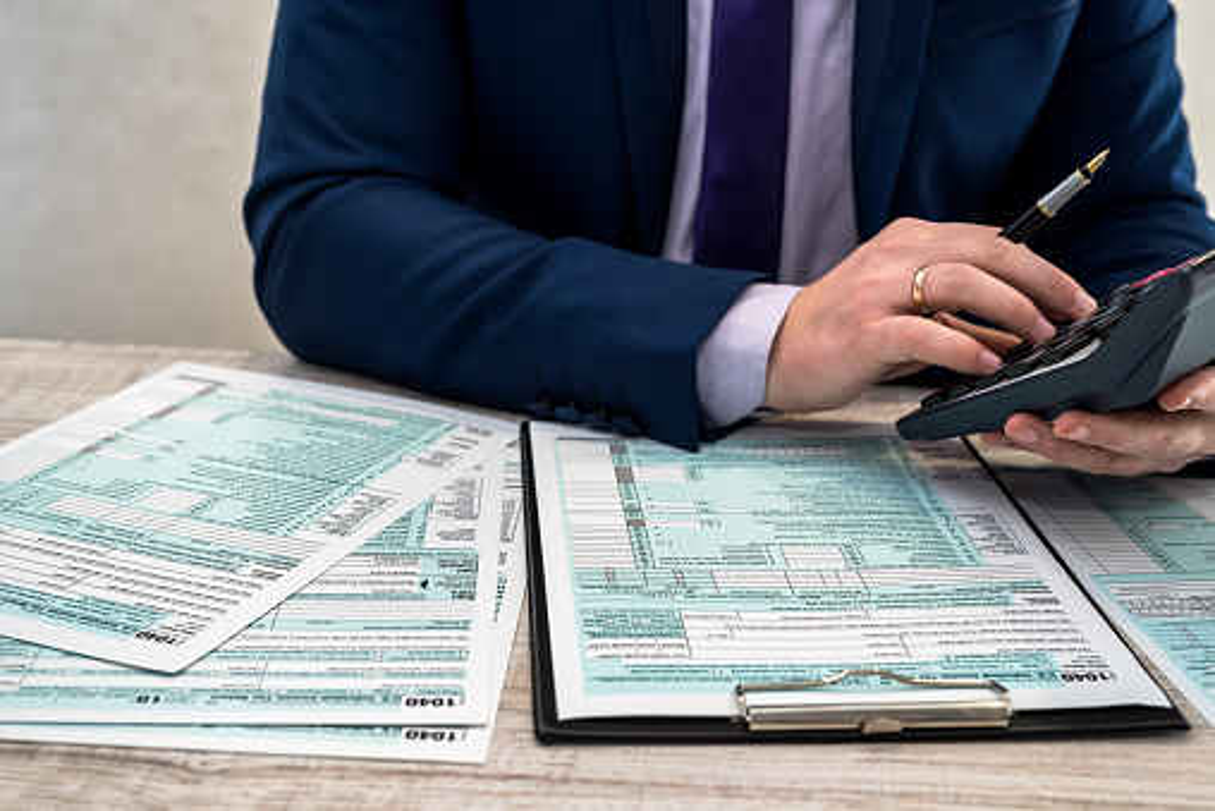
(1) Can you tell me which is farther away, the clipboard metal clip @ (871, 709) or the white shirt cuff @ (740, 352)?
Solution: Farther: the white shirt cuff
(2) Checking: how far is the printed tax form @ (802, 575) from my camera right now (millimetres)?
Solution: The printed tax form @ (802, 575) sits about 655 mm away.
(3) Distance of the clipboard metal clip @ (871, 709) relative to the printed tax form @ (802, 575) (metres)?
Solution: The distance is about 0.086 m.
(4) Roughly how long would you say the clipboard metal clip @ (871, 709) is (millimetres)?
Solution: 93 mm end to end.
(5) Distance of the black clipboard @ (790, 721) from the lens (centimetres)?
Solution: The camera is 57.7 cm from the black clipboard @ (790, 721).
